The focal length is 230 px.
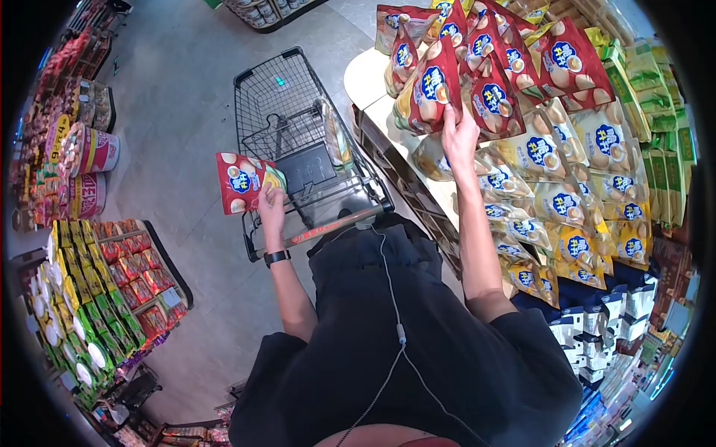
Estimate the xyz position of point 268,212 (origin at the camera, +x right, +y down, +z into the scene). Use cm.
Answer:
(-20.6, -1.2, 50.5)

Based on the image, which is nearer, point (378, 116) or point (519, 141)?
point (519, 141)

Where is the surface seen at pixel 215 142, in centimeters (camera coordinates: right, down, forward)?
(-112.5, -59.1, 150.3)

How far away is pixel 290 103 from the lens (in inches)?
40.75

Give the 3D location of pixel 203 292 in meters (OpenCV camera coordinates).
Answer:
(-1.403, 0.684, 1.658)

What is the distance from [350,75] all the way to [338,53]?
105.1 centimetres

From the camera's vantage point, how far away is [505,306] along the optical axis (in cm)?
30.0

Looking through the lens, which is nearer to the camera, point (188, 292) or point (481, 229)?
point (481, 229)

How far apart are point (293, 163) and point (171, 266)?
190.5cm

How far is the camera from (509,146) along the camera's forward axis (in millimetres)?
530

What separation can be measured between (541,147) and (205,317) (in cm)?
261.1

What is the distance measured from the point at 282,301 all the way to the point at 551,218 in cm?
79.9

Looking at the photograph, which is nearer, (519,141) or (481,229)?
(481,229)

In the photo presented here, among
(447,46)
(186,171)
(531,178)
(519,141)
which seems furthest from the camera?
(186,171)

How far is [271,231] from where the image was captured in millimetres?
489

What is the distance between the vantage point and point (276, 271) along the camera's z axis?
466 millimetres

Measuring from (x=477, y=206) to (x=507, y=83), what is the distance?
30.2 cm

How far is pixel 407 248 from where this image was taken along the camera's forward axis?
492mm

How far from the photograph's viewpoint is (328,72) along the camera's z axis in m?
1.412

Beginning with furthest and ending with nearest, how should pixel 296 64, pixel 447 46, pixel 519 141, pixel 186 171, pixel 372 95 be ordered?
pixel 186 171
pixel 296 64
pixel 372 95
pixel 519 141
pixel 447 46

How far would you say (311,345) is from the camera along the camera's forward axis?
25.6cm

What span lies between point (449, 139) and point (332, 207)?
118.5cm

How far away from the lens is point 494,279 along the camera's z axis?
366 millimetres
